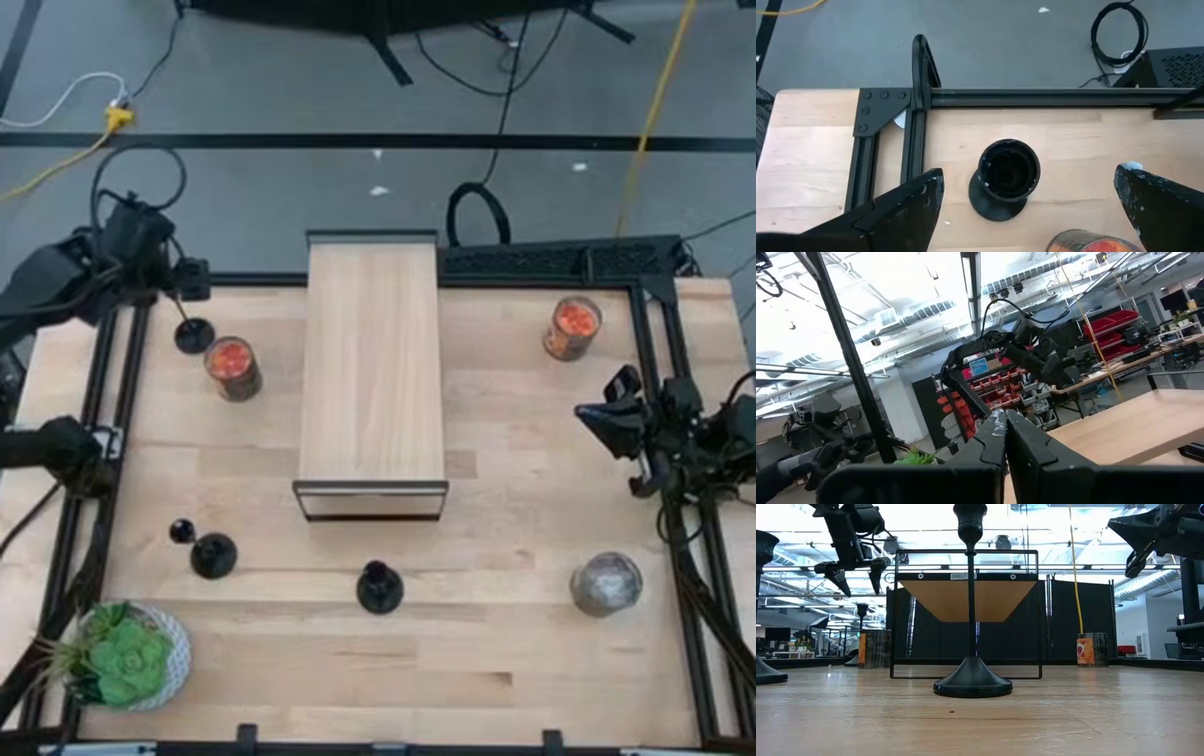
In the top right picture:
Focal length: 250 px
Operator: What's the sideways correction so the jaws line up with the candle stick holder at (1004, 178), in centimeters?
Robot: Probably 1.0 centimeters left.
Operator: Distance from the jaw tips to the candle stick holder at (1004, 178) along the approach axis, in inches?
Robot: Roughly 1.6 inches.
